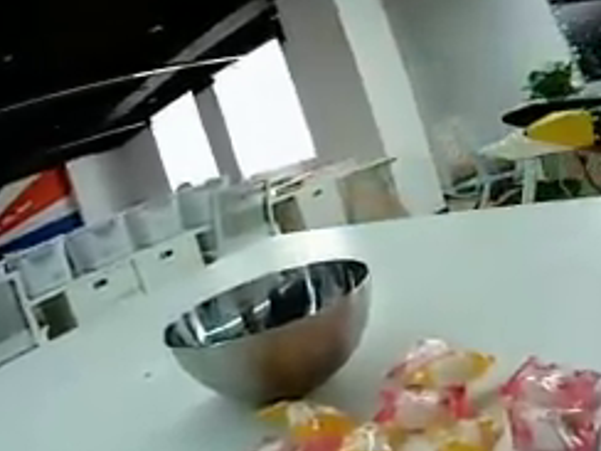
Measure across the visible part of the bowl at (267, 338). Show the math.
Actual size ≈ 16.1 cm
Edge pixels: (182, 369), (367, 307)
Apparent size = √((367 − 182)² + (369 − 307)²) = 195 px
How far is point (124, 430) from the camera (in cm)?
51.6
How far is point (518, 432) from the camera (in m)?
0.276
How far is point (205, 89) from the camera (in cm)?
555.1
